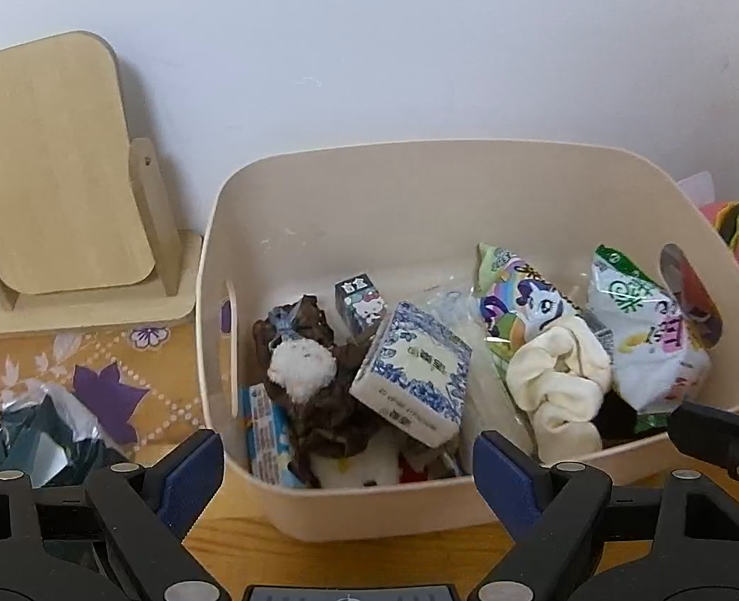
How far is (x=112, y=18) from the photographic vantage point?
256mm

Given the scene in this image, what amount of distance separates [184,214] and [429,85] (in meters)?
0.199

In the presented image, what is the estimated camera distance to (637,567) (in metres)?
0.062

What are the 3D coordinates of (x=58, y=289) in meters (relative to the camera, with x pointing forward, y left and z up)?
(0.328, 0.217, 0.010)

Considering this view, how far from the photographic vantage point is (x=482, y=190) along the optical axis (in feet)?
1.149

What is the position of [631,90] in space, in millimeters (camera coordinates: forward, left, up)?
(372, -214, 172)

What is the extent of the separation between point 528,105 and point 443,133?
2.76 inches

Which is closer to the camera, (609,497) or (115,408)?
(609,497)

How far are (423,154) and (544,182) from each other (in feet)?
0.299

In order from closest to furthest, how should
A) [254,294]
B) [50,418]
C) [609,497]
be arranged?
[609,497]
[50,418]
[254,294]

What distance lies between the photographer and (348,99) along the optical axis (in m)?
0.341

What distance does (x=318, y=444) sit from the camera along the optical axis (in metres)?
0.257

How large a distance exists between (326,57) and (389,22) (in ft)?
0.151

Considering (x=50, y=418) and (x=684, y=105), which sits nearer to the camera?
(x=50, y=418)

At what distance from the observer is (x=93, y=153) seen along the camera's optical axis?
283 mm

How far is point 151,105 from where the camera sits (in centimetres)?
30.8

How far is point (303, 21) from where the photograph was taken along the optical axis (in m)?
0.293

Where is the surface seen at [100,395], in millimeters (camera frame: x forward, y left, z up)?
(299, 168, -58)

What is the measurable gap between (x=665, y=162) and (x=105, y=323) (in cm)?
49.1

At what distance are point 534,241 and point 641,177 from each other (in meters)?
0.095

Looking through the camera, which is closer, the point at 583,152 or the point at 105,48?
the point at 105,48

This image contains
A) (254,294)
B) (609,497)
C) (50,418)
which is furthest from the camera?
(254,294)

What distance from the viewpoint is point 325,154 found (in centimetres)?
30.4
